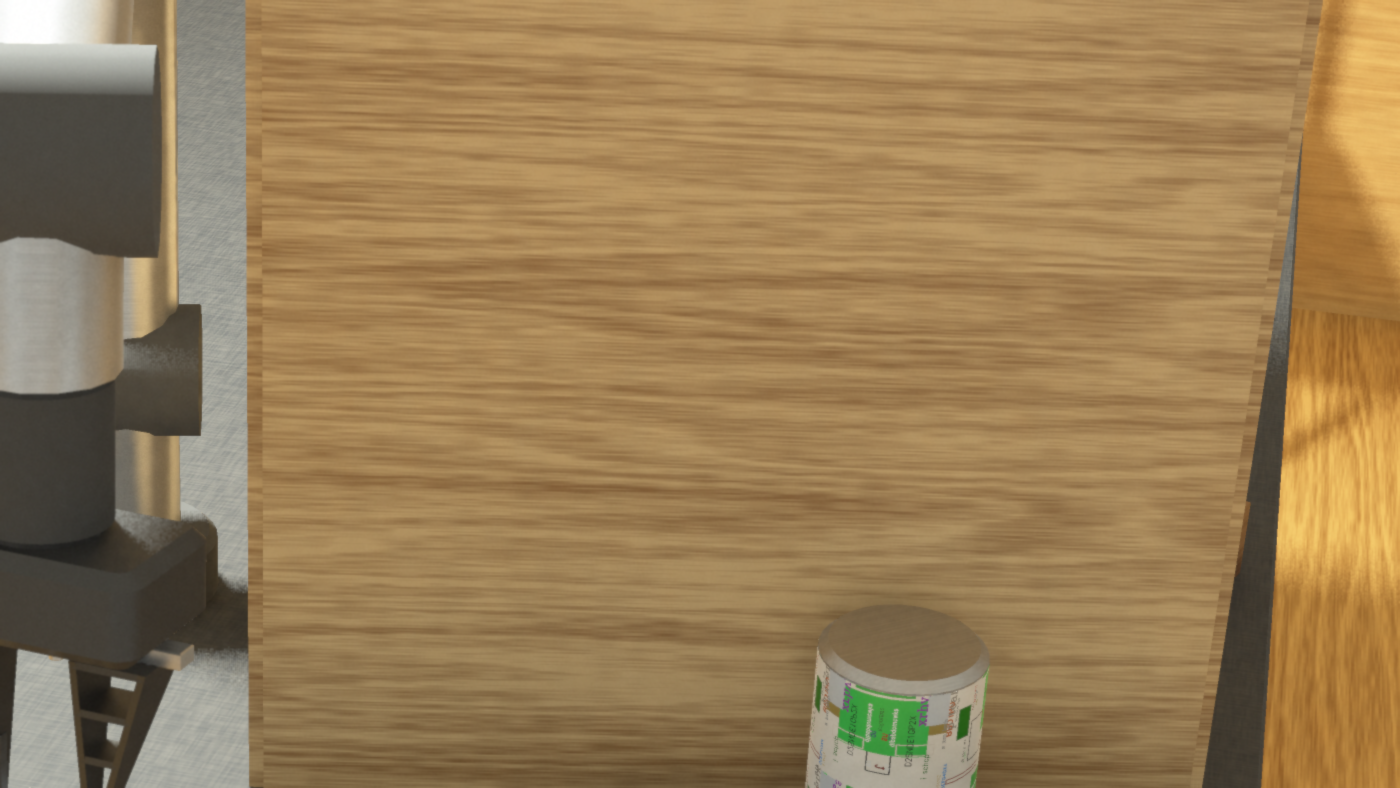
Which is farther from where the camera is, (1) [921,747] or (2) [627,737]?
(2) [627,737]

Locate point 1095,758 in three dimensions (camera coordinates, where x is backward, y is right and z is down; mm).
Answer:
(-1362, 181, 167)

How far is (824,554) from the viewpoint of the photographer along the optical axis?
4.293 ft

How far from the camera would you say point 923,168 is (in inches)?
48.57

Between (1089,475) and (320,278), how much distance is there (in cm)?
34.4

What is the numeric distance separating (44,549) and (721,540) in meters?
0.43

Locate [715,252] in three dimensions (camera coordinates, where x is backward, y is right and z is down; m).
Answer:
(-1.244, 0.006, -0.059)

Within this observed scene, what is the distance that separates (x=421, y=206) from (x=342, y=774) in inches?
10.93

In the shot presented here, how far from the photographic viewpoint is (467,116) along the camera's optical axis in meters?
1.21

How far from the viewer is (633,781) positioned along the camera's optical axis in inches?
53.24

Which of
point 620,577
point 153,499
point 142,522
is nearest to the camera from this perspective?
point 142,522

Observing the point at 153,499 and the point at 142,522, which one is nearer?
the point at 142,522

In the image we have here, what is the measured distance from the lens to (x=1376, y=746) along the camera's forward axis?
285.0 cm

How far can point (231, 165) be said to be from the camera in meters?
2.05

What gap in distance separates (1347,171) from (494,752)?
2604 millimetres

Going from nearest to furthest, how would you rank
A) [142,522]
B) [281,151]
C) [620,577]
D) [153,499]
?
[142,522] < [281,151] < [620,577] < [153,499]

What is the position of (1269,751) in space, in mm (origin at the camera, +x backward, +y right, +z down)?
(-2830, 542, 340)

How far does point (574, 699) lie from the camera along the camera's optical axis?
4.370 feet

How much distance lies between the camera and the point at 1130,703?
4.431 ft

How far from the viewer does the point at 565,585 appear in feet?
4.29

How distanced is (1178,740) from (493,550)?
0.33 meters

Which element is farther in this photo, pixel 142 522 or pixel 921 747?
pixel 921 747

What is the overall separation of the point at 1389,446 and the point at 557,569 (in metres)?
2.33
